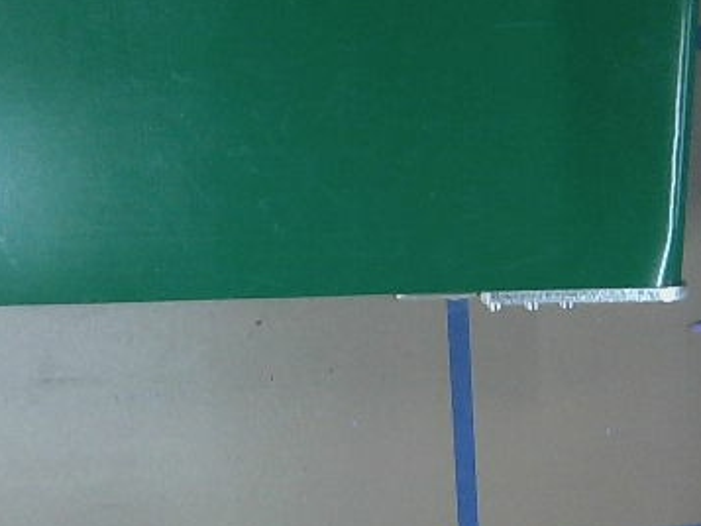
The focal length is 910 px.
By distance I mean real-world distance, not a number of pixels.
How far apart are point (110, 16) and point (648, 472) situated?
0.319m

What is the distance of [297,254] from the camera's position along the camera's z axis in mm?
340

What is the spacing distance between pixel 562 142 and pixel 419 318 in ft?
0.395

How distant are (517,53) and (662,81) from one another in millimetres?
55

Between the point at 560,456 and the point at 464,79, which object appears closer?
the point at 464,79

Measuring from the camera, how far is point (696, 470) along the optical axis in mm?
439

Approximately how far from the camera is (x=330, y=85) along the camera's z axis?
1.086ft

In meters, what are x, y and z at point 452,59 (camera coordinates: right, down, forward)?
(0.037, -0.073, 0.329)

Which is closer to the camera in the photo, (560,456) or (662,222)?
(662,222)

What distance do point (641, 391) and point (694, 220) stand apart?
0.279 feet

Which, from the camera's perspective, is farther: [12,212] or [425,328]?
[425,328]

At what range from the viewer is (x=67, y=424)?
0.429 metres

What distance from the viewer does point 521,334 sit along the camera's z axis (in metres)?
0.422

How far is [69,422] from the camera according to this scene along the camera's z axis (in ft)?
1.407

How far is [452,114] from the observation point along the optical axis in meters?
0.332

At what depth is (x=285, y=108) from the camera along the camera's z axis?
0.333m

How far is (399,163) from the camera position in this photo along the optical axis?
1.101ft

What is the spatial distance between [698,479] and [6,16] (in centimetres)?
36.9

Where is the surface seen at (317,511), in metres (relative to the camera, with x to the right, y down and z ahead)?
(-0.016, 0.122, 0.441)

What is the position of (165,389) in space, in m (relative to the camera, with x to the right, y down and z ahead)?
(-0.086, 0.059, 0.426)

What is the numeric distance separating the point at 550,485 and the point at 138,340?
21.0 centimetres
